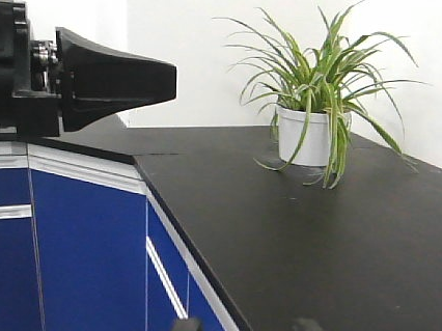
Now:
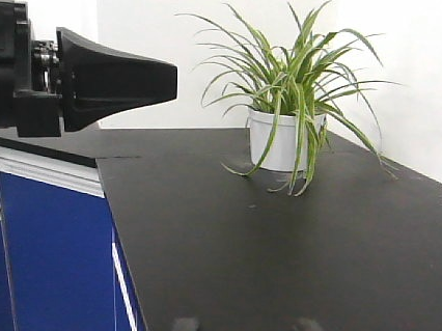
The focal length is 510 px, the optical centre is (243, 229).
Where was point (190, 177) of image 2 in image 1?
[228, 173]
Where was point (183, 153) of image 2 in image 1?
[213, 149]
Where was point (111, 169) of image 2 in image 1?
[151, 166]
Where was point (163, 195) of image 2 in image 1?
[209, 189]
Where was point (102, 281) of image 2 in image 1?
[134, 274]
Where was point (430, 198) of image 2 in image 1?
out of view
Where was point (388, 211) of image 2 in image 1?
[418, 201]
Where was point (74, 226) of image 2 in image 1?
[107, 221]
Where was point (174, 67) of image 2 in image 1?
moved
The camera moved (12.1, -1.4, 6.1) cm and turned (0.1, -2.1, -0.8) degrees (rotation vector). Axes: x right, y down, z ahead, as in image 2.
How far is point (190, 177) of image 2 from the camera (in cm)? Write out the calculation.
Same point in image 1: (228, 173)
Lens distortion: small
Without the rotation = (228, 173) rotated by (-0.1, 2.1, 0.8) degrees = (247, 174)
Parallax in x = 247 - 190 = 57 px
Pixels from centre = 247 - 243 = 4 px
Depth = (focal length * move right - pixels from centre * move ahead) / parallax = (510 * 12.1 - 4 * 6.1) / 57 = (6171 - 24.4) / 57 = 6146.6 / 57 = 107.8 cm
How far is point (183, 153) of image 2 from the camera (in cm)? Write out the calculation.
Same point in image 1: (213, 149)
Lens distortion: small
Without the rotation = (213, 149) rotated by (-0.1, 2.1, 0.8) degrees = (233, 150)
Parallax in x = 233 - 183 = 50 px
Pixels from centre = 233 - 243 = -10 px
Depth = (focal length * move right - pixels from centre * move ahead) / parallax = (510 * 12.1 - (-10) * 6.1) / 50 = (6171 - (-61)) / 50 = 6232 / 50 = 124.6 cm
